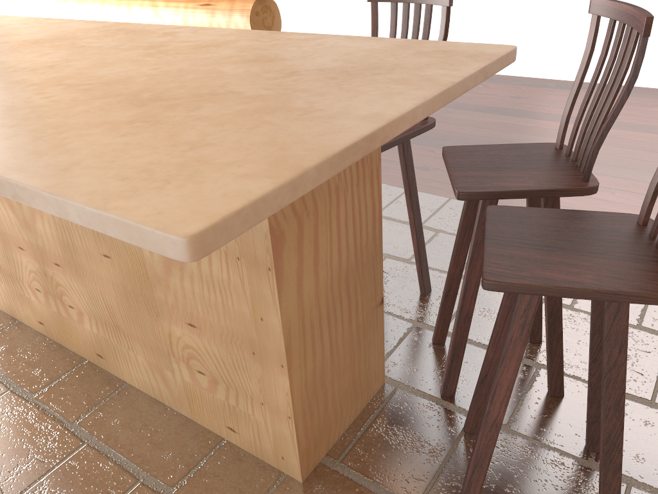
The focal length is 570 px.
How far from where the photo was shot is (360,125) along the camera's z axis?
3.35 feet

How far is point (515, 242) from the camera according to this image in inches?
55.8

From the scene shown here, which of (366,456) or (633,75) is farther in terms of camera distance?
(366,456)

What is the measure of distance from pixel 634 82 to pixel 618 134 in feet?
10.6

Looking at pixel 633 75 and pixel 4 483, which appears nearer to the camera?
pixel 633 75

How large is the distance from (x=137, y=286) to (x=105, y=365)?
25.8 inches

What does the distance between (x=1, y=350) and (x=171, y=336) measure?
1136 millimetres

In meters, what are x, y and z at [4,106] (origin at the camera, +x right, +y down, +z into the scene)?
(-0.74, -0.32, 1.29)

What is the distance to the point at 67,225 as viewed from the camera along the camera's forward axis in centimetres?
199

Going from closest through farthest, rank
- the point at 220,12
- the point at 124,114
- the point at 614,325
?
the point at 124,114 → the point at 614,325 → the point at 220,12

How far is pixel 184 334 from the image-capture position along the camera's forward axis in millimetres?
1863

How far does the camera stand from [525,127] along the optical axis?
15.3ft

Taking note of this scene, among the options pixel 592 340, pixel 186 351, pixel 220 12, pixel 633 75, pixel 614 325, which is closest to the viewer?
pixel 614 325

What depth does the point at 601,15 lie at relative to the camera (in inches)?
68.1

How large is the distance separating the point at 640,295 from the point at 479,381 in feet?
2.40

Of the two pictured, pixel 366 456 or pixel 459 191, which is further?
pixel 366 456

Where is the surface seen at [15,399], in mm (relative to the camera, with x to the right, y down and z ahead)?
(-1250, 608, 2270)

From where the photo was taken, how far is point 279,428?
178 cm

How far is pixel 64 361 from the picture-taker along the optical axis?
2452mm

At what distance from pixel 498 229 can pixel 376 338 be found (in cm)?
74

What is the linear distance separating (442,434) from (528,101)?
409cm

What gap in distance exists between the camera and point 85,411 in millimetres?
2187

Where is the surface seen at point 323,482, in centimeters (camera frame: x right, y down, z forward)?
(-2, 76, 185)
